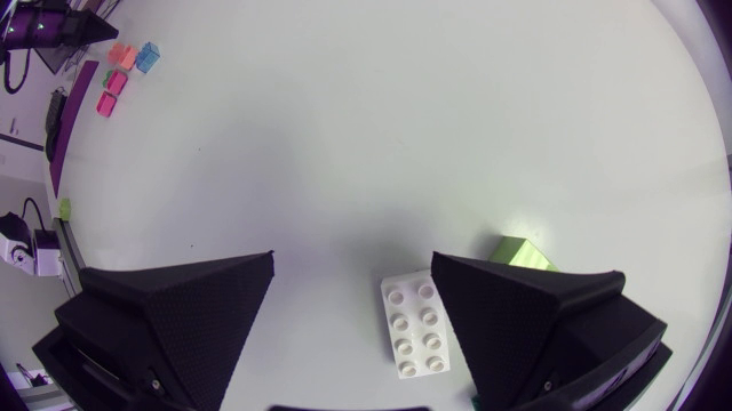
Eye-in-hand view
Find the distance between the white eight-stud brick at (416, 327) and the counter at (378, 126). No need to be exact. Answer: Approximately 123 mm
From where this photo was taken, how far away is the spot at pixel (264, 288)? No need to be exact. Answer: Approximately 105 mm
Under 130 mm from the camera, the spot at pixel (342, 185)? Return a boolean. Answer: False
